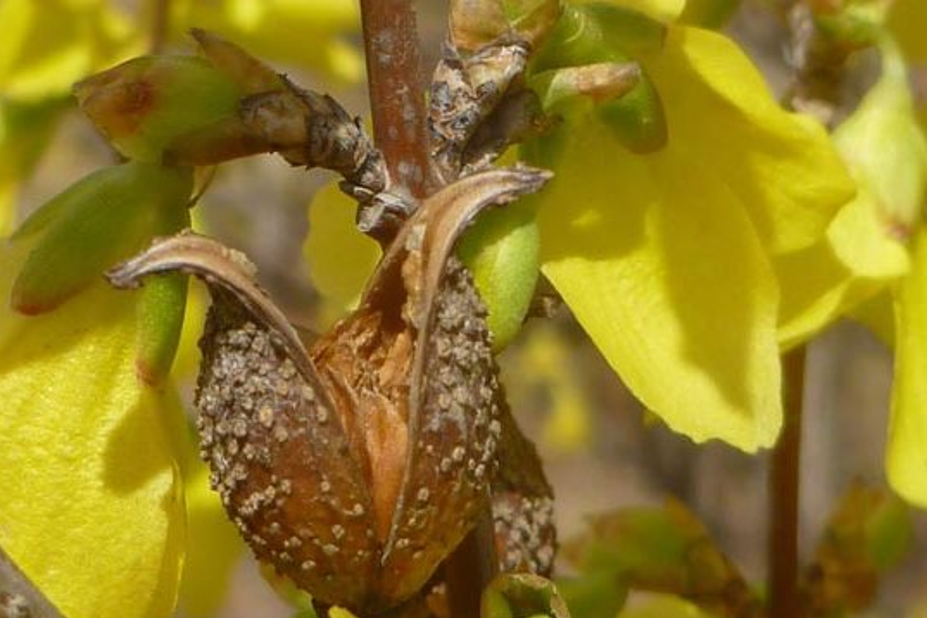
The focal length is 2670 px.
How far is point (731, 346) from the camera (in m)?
0.09
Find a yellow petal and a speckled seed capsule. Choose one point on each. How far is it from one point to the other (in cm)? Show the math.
Yellow petal: pixel (54, 485), depth ~ 8.6 cm
Speckled seed capsule: pixel (353, 406), depth ~ 7.8 cm
Gap in the image plane ~ 1.0 cm
Depth gap = 8.6 - 7.8 = 0.8 cm
Straight-line distance = sqrt(gap in the image plane**2 + depth gap**2) = sqrt(1.0**2 + 0.8**2) = 1.3 cm
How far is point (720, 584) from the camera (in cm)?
10.4
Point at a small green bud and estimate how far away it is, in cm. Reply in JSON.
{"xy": [176, 106], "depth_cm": 8.0}
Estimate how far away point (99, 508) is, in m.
0.09
